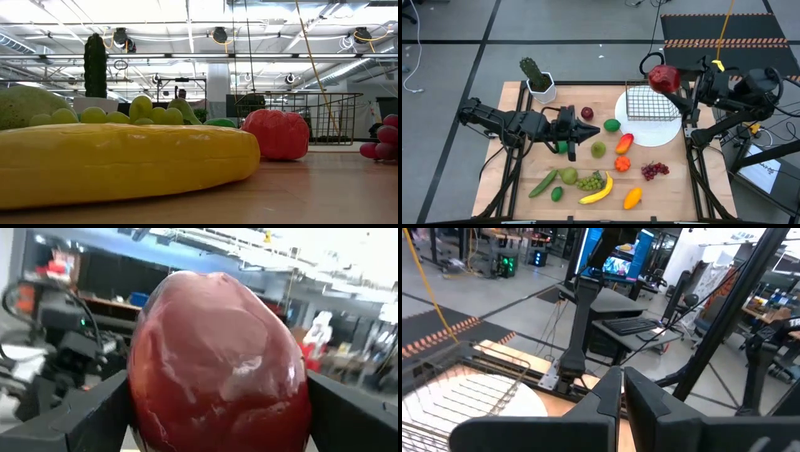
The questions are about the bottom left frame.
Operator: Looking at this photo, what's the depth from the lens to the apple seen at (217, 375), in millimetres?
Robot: ~75 mm
